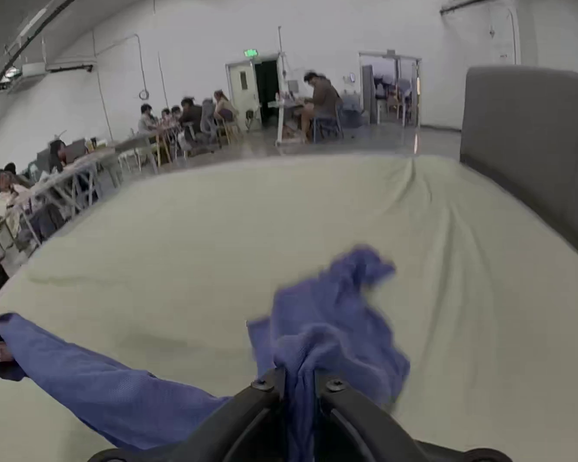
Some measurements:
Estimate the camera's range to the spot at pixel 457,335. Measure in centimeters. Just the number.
25.8
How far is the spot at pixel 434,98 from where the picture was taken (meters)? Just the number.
5.588
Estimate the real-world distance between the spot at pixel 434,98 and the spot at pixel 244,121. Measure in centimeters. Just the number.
535.6
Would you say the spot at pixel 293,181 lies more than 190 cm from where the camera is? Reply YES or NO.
NO
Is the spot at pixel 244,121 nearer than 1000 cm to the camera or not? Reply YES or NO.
YES
